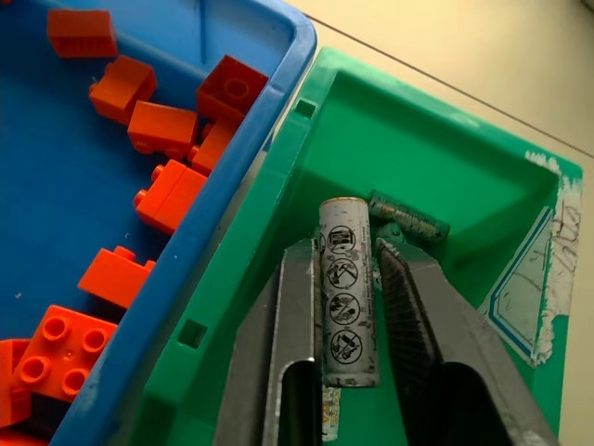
As for pixel x=236, y=102 and pixel x=80, y=347, the farther away is pixel x=236, y=102.
In camera coordinates, pixel x=200, y=152 has a depth of 17.5 cm.
In this image, the depth of pixel x=391, y=223 is roughly 19.0 cm.
From the viewpoint of this photo, pixel x=549, y=242 is 13.4 cm away.
In the depth comparison of pixel x=316, y=279 and pixel x=466, y=173, the closer one is pixel x=316, y=279.
The distance from pixel x=466, y=173 to pixel x=549, y=242 is 4.1 cm.
